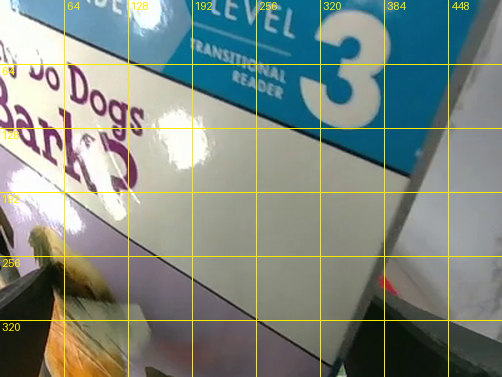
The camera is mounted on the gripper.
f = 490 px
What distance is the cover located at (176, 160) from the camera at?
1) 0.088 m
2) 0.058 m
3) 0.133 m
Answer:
1)
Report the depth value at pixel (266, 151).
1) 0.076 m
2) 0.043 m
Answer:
1)
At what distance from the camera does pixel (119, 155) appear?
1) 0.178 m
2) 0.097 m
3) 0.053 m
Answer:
2)
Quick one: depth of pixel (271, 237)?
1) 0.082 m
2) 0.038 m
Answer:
1)
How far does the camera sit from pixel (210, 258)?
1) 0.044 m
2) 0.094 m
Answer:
2)
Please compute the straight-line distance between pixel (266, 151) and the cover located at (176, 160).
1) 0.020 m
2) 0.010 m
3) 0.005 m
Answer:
1)
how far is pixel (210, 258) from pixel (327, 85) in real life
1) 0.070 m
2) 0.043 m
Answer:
2)
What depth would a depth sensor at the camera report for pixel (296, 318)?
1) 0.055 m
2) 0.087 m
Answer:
2)
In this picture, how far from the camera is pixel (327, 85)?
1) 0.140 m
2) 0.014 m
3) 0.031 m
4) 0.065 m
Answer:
4)
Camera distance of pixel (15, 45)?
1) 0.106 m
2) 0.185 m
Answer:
1)
